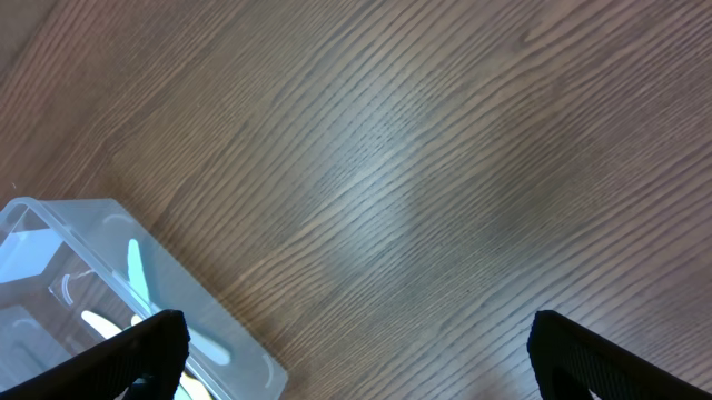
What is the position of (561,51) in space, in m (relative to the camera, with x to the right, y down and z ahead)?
(0.179, -0.127, 0.308)

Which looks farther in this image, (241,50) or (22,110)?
(22,110)

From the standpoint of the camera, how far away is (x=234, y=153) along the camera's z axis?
1.251 ft

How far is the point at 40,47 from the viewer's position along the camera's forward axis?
0.418 m

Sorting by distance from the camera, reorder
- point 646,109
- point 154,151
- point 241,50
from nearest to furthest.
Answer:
point 646,109, point 241,50, point 154,151

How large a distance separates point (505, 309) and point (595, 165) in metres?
0.153

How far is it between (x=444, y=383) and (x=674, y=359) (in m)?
0.202

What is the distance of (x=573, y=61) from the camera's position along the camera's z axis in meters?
0.307

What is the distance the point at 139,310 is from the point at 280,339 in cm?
14.3

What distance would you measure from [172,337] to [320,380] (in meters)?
0.342

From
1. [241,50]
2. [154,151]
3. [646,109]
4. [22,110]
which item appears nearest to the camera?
[646,109]

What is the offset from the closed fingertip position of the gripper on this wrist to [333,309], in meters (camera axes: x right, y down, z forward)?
(-0.020, 0.081, 0.282)

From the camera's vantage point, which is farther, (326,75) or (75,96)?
(75,96)

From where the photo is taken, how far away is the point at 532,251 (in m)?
0.330

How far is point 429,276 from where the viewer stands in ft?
1.156

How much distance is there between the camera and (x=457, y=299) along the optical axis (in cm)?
34.9

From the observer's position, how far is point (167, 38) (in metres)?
0.383

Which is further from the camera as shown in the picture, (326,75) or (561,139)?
(326,75)

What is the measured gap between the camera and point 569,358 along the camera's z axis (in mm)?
77

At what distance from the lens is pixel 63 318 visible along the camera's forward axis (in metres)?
0.454

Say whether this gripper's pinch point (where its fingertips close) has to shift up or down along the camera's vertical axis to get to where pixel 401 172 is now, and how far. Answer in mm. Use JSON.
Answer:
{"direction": "up", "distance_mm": 60}

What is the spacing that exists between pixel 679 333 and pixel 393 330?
0.820ft

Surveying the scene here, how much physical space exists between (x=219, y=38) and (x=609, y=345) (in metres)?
0.404

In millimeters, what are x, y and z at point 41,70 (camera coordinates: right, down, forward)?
(-367, -151, 421)

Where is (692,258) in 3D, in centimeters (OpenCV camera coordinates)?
(28.9, 5.1, 30.4)

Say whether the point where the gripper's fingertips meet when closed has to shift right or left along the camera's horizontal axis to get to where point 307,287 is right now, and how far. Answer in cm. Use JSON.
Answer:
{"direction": "left", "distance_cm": 4.7}

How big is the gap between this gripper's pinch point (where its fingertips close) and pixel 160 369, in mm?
46
